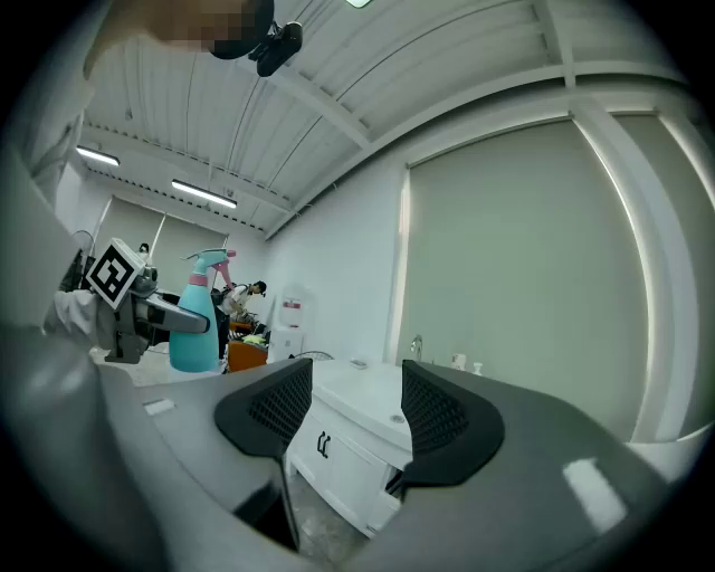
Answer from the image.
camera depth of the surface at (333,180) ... 1.97 meters
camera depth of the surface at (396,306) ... 1.13 meters
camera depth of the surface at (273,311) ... 2.80 meters
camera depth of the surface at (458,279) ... 0.93 meters
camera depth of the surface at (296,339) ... 1.66 meters
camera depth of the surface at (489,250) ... 0.83 meters
